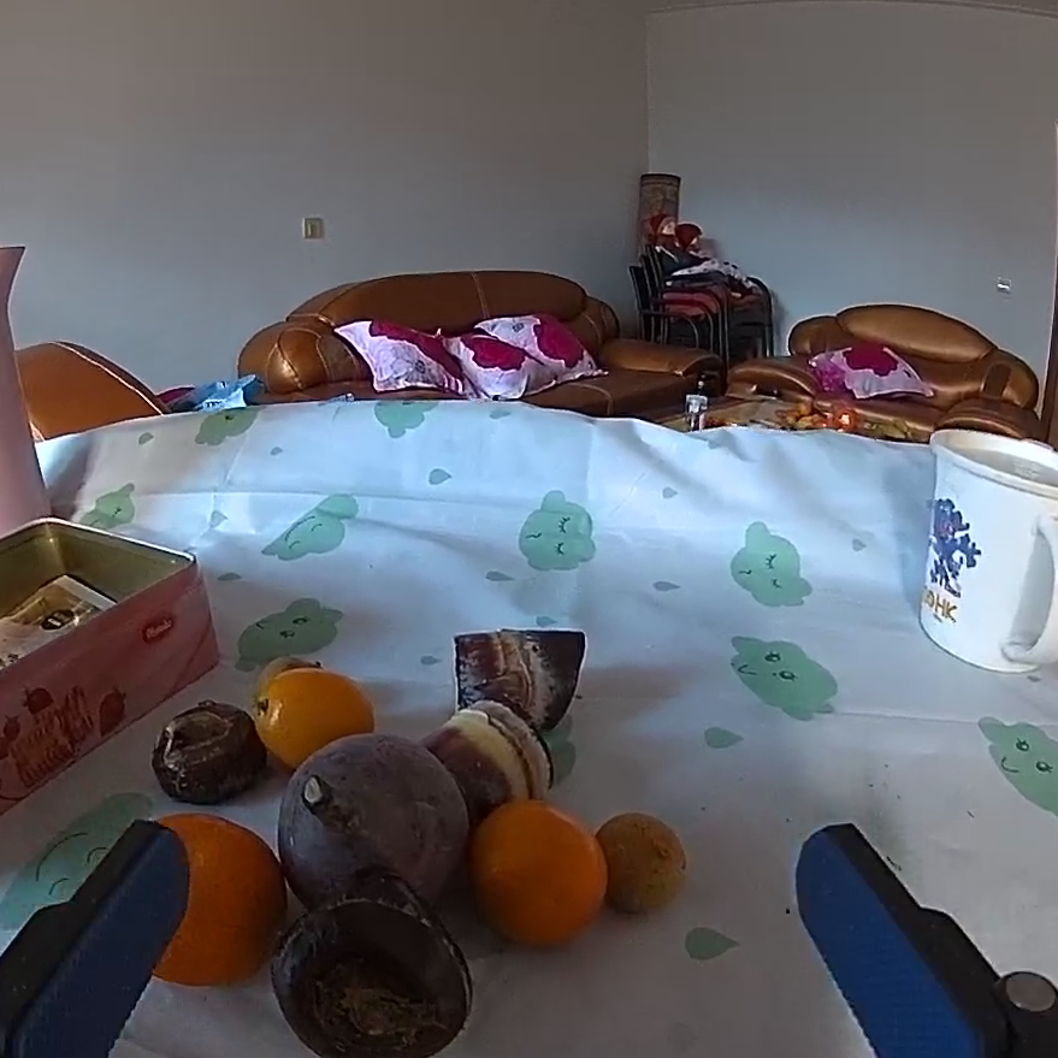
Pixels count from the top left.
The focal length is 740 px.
Prompt: With a close-up lens at one fixed working distance, which of the white mug or the large orange at (538, 870) would take less scanning to image completely?
Response: the large orange

Prompt: Were the photo reflected across its vertical midline, where would the white mug end up, right or left?
Response: left

Prompt: Which side of the white mug, left or right from the camera's view, can a gripper come in from sideways with no risk of bumping the small yellow-brown fruit at (645, 853)?
Response: right

Prompt: To line the large orange at (538, 870) up horizontally with the smaller orange at (303, 708) in the image, which way should it not slide, left or right?
Response: right

Prompt: Dragging both straight at the camera, does the large orange at (538, 870) reach it after the white mug?
Response: no

Prompt: To put a marker next to the smaller orange at (303, 708) on the side nearest the large orange at (538, 870), should it go on the right or left of the smaller orange at (303, 708) in the photo?
Response: right

